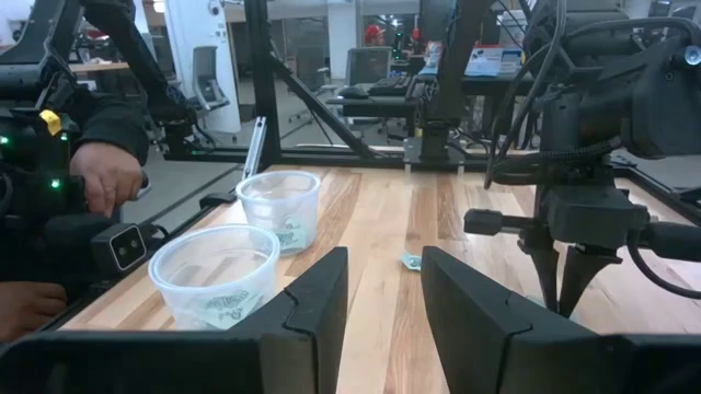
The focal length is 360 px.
depth to pixel (x=418, y=301):
36.7 centimetres
depth to pixel (x=214, y=205):
61.5 centimetres
depth to pixel (x=651, y=176):
63.6 centimetres
depth to pixel (x=318, y=22):
383.3 centimetres
depth to pixel (x=50, y=310):
37.5 centimetres
depth to pixel (x=421, y=342):
31.7 centimetres
